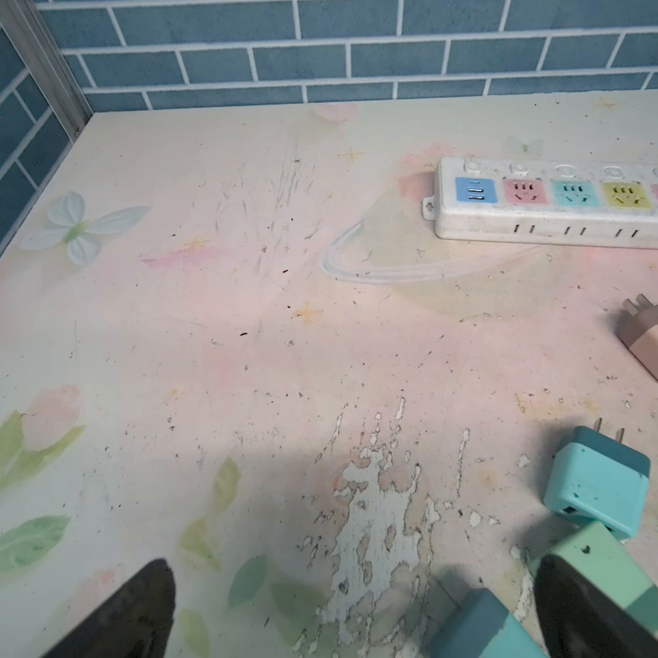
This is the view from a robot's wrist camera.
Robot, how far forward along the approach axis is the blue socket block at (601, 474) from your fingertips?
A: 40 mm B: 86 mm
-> B: 86 mm
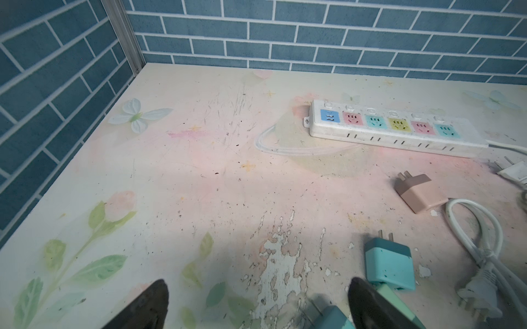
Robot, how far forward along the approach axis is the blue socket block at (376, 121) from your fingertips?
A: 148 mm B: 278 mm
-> B: 278 mm
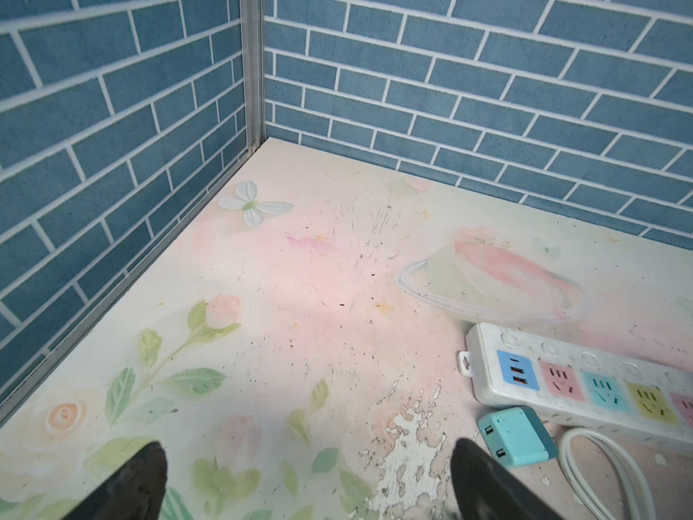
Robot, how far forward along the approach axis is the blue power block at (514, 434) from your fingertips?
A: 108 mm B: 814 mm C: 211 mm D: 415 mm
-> A: 108 mm
